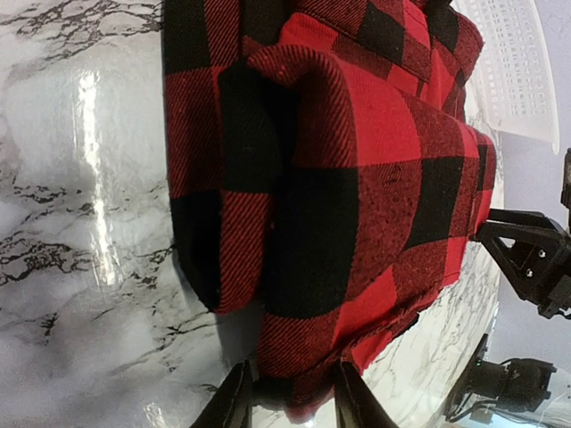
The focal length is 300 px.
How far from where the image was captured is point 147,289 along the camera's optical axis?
0.084m

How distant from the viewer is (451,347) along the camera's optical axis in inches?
11.88

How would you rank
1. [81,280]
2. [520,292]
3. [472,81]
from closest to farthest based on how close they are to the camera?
[81,280] < [520,292] < [472,81]

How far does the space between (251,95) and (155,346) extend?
8.2 cm

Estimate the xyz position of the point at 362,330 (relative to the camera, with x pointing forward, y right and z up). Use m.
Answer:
(0.100, 0.025, -0.039)

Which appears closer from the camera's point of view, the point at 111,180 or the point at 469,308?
the point at 111,180

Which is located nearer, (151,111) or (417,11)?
(151,111)

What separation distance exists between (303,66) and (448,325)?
30.8 cm

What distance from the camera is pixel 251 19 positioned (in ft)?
0.266

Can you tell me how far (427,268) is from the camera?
12.1 centimetres

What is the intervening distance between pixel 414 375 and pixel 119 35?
0.302 m

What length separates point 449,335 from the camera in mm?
288

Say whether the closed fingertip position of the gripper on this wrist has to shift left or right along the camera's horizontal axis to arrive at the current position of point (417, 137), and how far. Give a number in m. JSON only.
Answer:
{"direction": "right", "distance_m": 0.041}

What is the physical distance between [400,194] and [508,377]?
0.483m

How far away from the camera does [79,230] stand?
0.229ft

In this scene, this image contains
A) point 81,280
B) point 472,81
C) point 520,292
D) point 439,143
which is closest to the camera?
point 81,280

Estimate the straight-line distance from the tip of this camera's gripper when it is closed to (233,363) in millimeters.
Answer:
27

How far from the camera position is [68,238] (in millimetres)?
68

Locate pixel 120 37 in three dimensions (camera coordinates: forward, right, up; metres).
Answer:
(0.071, -0.052, 0.056)

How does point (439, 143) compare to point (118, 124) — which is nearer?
point (118, 124)

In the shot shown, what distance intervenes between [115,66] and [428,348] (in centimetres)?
30.1

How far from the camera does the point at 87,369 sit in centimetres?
7.0

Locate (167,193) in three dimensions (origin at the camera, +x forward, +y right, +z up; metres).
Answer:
(0.087, -0.038, 0.008)

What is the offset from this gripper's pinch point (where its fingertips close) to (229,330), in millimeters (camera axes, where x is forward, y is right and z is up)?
(12, -24, 12)

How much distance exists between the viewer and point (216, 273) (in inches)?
3.36

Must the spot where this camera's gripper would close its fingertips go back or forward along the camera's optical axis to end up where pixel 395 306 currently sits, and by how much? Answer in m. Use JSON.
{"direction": "forward", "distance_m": 0.019}

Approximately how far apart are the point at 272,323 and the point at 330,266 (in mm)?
23
